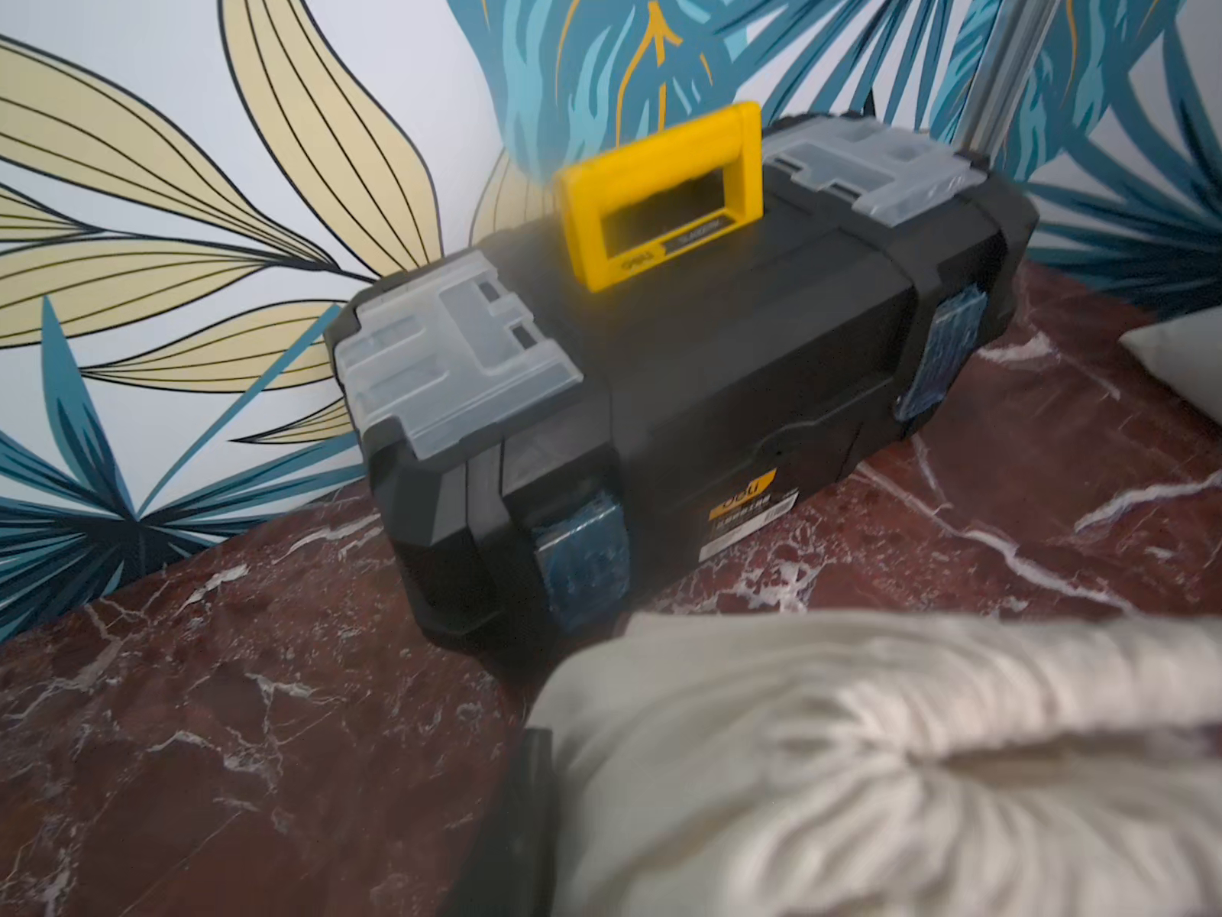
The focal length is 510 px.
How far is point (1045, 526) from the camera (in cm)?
36.1
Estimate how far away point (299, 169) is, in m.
0.316
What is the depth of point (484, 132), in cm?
35.5
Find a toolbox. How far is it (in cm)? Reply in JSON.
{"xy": [619, 380], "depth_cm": 23.6}
